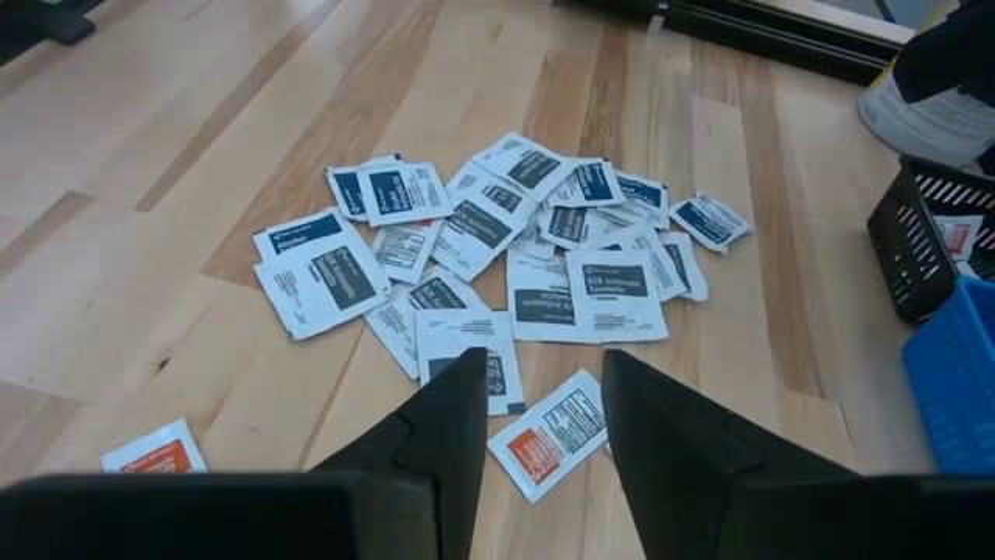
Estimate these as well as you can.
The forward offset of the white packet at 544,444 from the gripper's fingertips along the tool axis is 3.8 in.
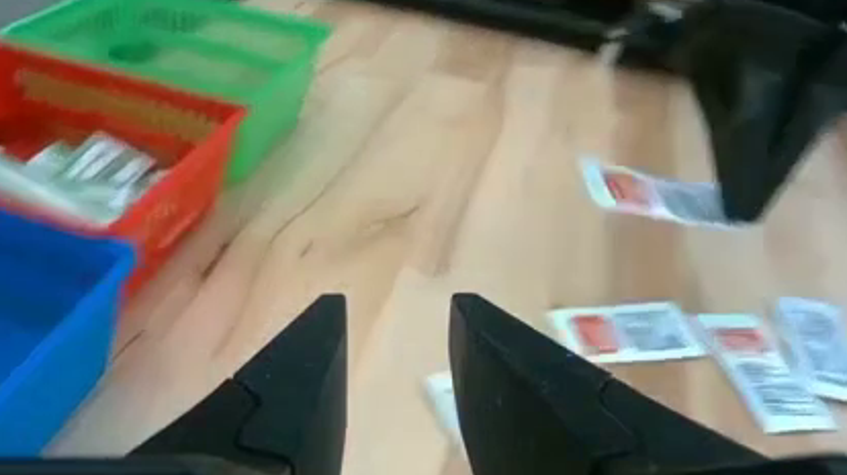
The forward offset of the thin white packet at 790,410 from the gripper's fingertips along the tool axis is 4.9 in.
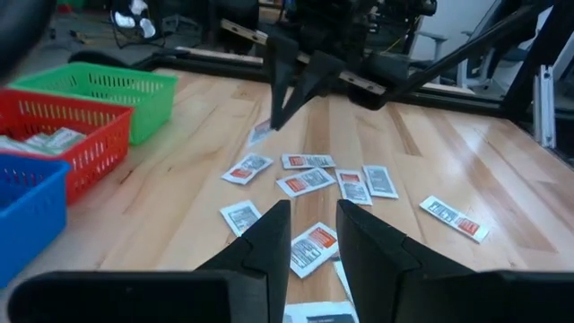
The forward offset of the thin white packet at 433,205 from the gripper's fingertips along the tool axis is 7.1 in.
